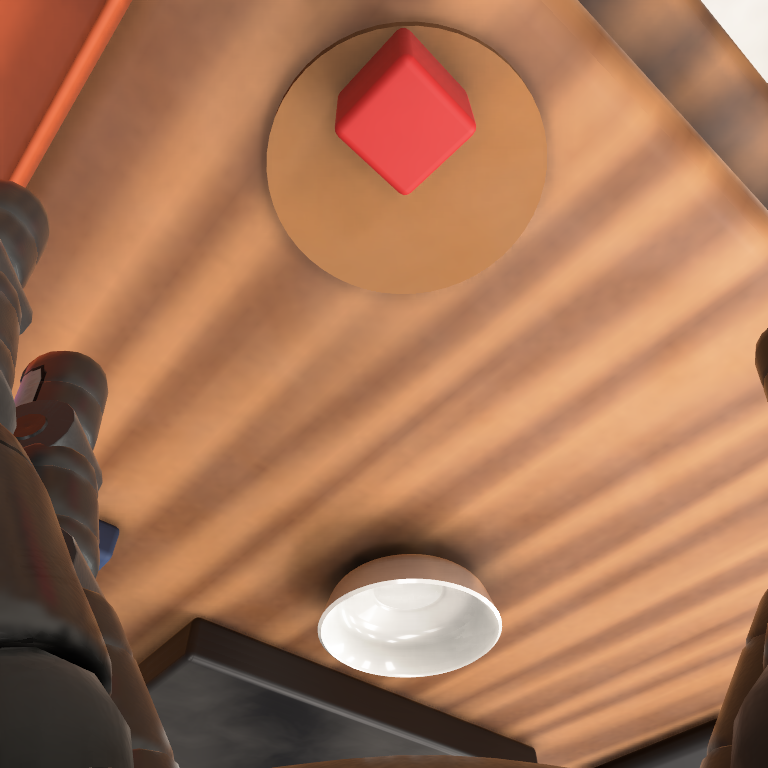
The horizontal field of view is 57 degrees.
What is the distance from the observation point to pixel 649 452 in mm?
358

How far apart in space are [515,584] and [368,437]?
0.155 m

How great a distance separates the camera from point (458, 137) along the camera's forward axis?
8.40 inches

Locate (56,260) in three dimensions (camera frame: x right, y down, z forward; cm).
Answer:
(-13.0, -4.9, 28.1)

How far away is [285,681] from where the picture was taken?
0.460 metres

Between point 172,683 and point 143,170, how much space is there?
32.8 cm

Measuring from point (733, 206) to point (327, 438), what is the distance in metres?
0.202

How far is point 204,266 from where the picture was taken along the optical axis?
0.284 metres

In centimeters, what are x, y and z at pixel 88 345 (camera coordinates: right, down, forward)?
(-12.8, -1.7, 30.9)

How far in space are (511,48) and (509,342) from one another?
121 millimetres

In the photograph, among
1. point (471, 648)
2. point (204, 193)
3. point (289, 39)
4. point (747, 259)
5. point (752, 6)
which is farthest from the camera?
point (752, 6)

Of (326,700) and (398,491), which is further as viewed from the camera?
(326,700)

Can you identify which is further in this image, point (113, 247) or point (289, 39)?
point (113, 247)

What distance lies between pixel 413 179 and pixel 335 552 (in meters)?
0.249

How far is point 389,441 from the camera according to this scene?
0.350 metres

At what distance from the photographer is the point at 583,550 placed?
411 millimetres

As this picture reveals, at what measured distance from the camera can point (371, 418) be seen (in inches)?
13.37

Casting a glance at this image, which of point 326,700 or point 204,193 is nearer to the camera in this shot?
point 204,193

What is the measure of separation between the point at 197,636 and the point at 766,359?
0.390 metres

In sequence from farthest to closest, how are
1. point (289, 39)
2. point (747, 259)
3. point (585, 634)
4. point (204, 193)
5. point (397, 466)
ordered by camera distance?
point (585, 634) → point (397, 466) → point (747, 259) → point (204, 193) → point (289, 39)

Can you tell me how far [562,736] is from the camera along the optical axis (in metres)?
0.573

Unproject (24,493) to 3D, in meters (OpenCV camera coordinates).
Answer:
(-0.033, 0.010, 0.065)

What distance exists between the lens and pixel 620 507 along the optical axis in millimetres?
386
